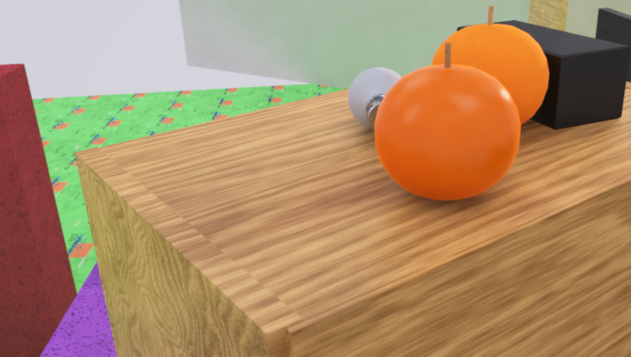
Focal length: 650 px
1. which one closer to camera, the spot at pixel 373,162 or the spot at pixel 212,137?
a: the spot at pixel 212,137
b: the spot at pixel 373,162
b: the spot at pixel 373,162
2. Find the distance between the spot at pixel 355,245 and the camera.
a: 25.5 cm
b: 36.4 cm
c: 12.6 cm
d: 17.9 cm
a: 25.5 cm
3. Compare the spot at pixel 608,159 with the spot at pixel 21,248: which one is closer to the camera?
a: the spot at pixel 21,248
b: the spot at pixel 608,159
b: the spot at pixel 608,159
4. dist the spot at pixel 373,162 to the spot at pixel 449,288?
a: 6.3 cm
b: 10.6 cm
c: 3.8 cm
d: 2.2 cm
b: 10.6 cm
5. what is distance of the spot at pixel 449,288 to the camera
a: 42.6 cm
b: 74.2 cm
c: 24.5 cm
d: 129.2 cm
c: 24.5 cm
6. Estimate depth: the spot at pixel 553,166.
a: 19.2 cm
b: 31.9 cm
b: 31.9 cm
